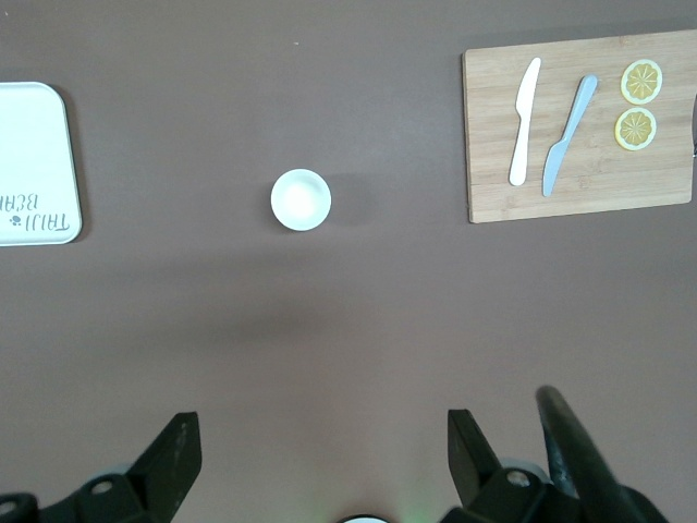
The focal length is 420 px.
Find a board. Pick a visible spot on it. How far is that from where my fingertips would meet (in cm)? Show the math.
Where the fingertips would meet: at (323, 416), depth ~ 16.4 cm
Board: at (577, 125), depth ~ 59.8 cm
Ahead = object depth - fingertip depth = 59.8 - 16.4 = 43.4 cm
Right of the fingertips ~ 33.5 cm
Down from the fingertips ~ -25.6 cm
Distance = sqrt(ahead**2 + right**2 + down**2) = sqrt(43.4**2 + 33.5**2 + (-25.6)**2) = 60.5 cm
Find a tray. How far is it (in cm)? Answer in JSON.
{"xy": [38, 163], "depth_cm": 58.7}
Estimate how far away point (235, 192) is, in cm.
60.7
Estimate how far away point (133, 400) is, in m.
0.657
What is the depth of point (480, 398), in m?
0.677
